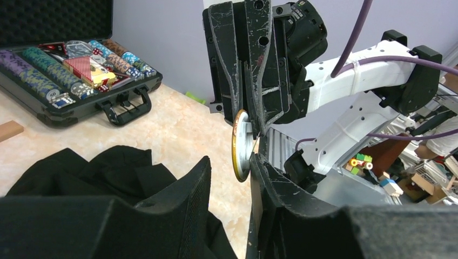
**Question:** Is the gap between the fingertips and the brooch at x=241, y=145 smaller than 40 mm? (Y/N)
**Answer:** Y

